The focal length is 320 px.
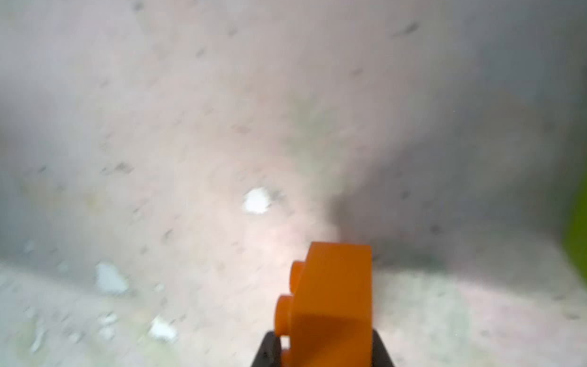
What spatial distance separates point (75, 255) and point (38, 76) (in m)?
0.08

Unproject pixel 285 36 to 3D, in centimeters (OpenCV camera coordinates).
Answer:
(-0.2, -4.2, 9.4)

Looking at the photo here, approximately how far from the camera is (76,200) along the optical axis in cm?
15.5

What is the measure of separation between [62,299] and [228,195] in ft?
0.43

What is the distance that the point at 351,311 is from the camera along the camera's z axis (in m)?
0.07

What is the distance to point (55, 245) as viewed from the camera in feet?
0.57

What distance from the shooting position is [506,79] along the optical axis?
78 millimetres

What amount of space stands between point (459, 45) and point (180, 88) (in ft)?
0.30

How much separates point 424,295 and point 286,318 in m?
0.05

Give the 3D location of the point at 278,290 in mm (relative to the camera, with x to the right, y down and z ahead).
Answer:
(-5, 39, 130)

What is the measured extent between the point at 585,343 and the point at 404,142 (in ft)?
0.26

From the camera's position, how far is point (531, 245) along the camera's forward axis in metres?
0.09

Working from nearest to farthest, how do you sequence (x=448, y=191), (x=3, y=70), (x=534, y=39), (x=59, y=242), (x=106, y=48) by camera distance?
(x=534, y=39), (x=448, y=191), (x=106, y=48), (x=3, y=70), (x=59, y=242)

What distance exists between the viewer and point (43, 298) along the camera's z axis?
19.4cm

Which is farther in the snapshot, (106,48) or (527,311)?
(106,48)

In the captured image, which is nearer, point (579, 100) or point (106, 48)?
point (579, 100)

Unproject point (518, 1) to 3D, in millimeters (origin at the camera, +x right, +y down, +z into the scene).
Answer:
(55, -42, 71)

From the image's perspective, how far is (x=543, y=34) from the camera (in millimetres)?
72

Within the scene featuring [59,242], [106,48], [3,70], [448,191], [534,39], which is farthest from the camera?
[59,242]

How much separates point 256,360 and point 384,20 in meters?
0.09

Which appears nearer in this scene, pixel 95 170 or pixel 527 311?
pixel 527 311

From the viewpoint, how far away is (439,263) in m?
0.10

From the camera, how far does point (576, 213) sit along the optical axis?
82mm
